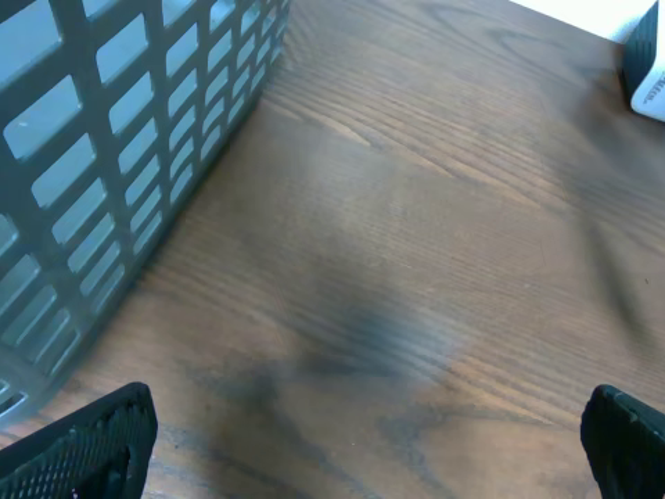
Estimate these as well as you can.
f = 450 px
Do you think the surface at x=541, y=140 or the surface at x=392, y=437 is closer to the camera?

surface at x=392, y=437

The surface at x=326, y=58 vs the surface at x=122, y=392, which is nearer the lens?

surface at x=122, y=392

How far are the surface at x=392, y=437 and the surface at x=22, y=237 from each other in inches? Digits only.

8.2

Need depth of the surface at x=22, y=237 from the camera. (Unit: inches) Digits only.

5.6

